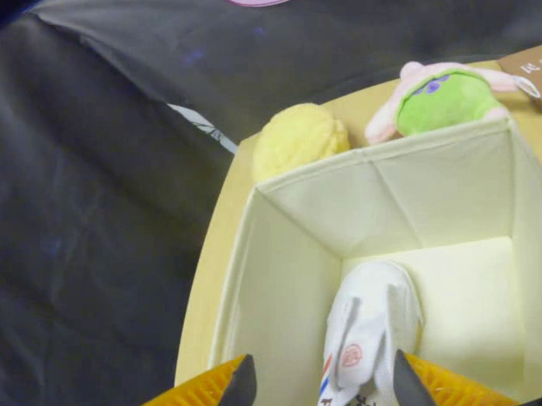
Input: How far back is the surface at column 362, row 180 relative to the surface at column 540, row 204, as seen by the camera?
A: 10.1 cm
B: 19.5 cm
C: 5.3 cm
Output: A
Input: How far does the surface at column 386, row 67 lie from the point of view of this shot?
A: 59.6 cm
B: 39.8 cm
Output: A
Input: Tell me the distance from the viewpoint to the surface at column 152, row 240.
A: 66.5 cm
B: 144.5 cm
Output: A
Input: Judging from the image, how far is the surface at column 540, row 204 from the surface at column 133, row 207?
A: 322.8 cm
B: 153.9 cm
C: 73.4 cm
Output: C
